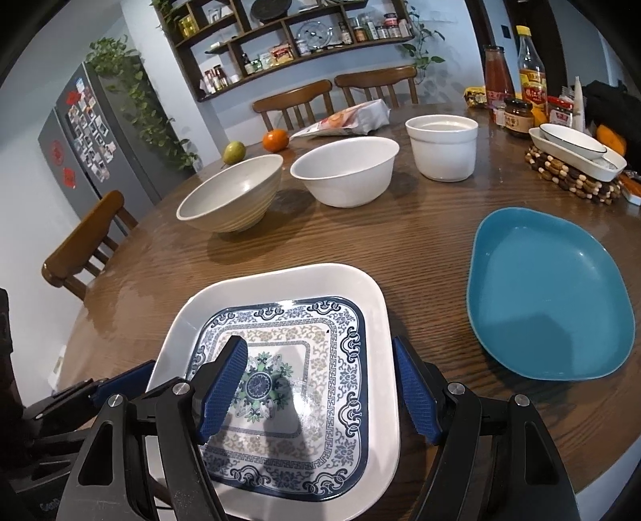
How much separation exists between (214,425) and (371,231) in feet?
0.606

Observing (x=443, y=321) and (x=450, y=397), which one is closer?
(x=450, y=397)

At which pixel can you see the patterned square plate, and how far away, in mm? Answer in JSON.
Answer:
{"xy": [320, 316], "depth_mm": 148}

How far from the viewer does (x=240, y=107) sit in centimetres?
123.2

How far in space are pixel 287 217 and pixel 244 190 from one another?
97 millimetres

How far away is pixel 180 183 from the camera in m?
1.294

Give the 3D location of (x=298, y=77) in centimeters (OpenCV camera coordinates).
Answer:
(-11.5, -112.4, 108.6)

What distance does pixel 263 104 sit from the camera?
41.89 inches

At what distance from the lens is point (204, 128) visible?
1.191 m

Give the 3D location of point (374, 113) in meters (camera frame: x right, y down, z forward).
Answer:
(0.107, -0.309, 0.393)

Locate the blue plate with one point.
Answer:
(549, 297)

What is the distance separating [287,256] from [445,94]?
1.579 m

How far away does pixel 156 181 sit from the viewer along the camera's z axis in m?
1.110

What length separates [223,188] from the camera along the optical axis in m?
0.310

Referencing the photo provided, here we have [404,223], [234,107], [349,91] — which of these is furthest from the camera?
[234,107]

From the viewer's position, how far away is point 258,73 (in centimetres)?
98.4

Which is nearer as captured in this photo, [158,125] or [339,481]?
[339,481]

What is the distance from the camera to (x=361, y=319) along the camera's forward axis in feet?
0.450

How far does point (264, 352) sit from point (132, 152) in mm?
1421
